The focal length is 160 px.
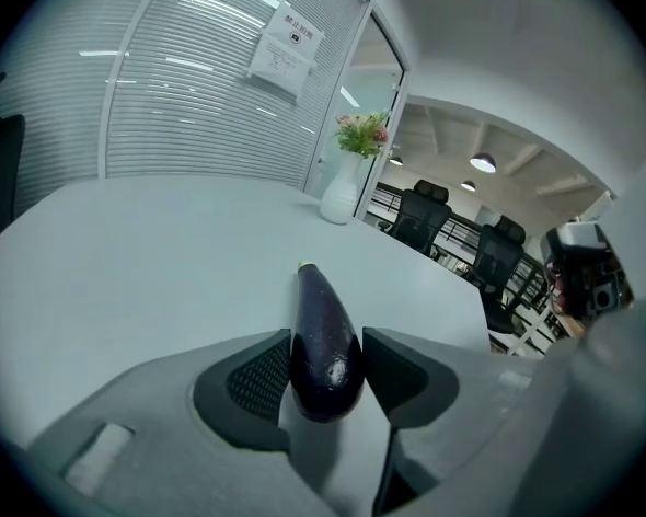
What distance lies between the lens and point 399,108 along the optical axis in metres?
1.357

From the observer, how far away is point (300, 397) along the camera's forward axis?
8.7 cm

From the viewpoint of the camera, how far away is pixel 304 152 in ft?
3.124

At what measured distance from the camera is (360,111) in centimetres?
111.9

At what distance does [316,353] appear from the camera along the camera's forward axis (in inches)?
3.87

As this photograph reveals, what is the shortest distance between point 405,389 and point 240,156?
0.961 m

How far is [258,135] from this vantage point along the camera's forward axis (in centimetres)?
69.2

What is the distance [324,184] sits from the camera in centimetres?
125.1

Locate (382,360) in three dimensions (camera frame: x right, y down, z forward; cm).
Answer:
(3.4, 6.0, 8.5)

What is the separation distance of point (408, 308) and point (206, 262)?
0.282 m

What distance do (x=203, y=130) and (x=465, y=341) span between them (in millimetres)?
1033

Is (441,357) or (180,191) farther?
(180,191)

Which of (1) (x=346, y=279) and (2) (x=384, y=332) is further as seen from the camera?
(1) (x=346, y=279)

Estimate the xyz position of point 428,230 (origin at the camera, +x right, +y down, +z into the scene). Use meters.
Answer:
(1.037, -0.266, 1.433)

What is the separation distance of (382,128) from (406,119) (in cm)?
484.8

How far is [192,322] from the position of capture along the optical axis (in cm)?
11.8

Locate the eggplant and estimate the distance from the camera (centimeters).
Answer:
[316,306], 12.0 centimeters

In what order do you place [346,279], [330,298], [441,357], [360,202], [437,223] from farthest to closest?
[360,202], [437,223], [346,279], [330,298], [441,357]
